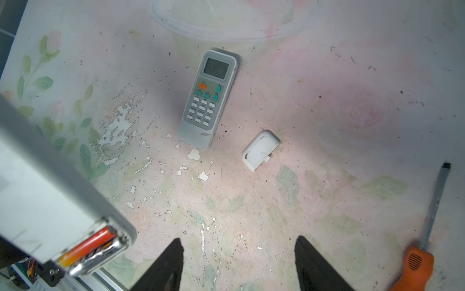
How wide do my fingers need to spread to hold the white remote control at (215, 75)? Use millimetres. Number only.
57
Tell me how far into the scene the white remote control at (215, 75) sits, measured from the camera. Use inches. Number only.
9.5
